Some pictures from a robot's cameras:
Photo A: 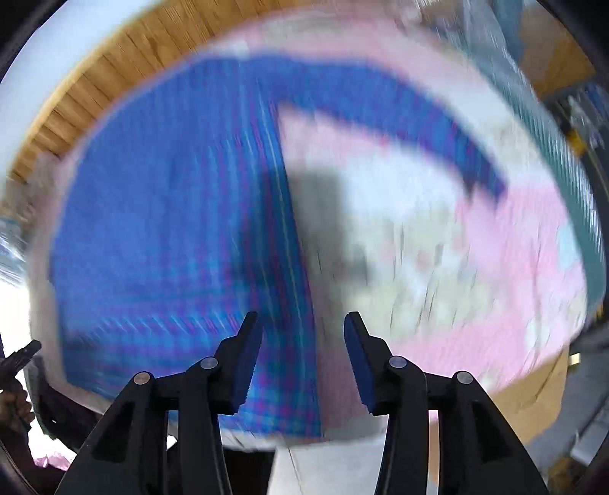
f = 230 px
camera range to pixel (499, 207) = 19 cm.
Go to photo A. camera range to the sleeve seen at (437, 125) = 23 cm.
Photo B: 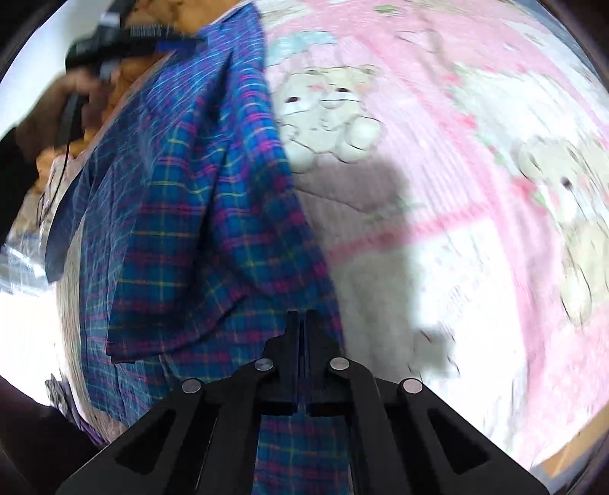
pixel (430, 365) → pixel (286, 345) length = 7 cm.
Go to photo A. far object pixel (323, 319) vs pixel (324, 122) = Pixel (324, 122).
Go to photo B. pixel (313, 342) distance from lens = 8 cm.
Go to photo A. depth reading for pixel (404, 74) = 26 cm.
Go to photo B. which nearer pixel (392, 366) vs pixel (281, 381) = Pixel (281, 381).
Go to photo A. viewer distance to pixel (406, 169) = 22 cm.
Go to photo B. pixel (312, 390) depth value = 6 cm.
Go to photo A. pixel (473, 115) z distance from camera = 22 cm.
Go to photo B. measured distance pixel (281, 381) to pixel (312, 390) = 1 cm.
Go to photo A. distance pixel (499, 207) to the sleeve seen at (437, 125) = 13 cm.
